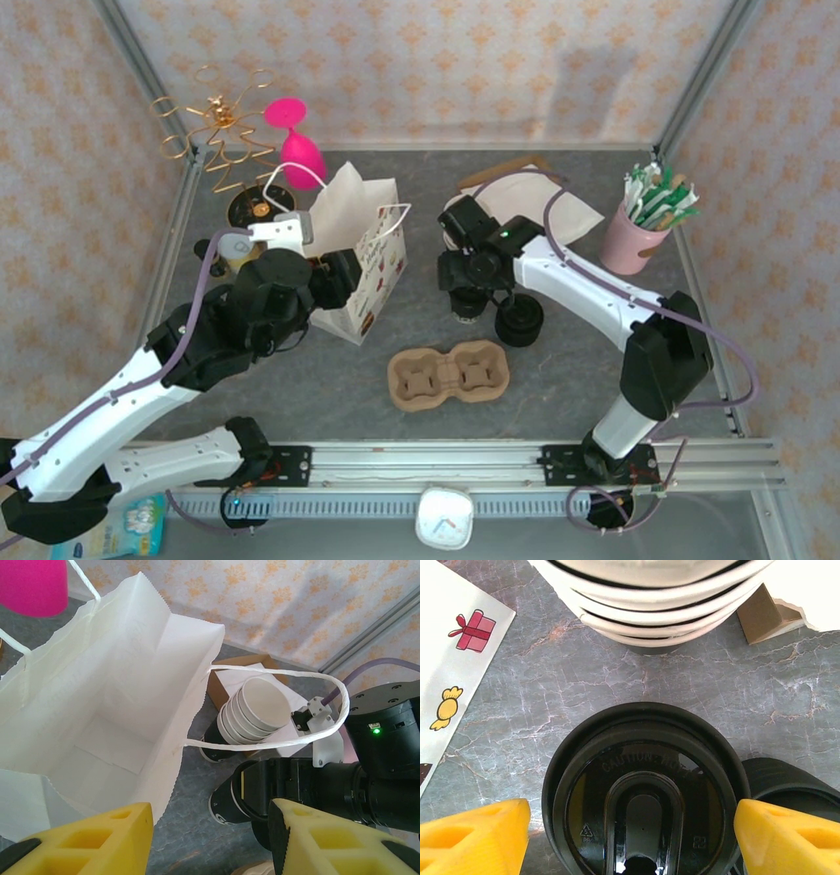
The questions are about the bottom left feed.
(1) Forward distance along the gripper's axis, fingertips to the cup at (236, 806)? Measure in centimetres. Use a full sentence.
Solution: Ignoring sideways offset, the cup at (236, 806) is ahead of the fingertips along the gripper's axis by 20.5 centimeters.
(2) how far is the cup at (236, 806) off the gripper centerline, left or right? Measure in centimetres. Use a full sentence.
Solution: The TCP must translate sideways to align with the cup at (236, 806), by 3.8 centimeters right.
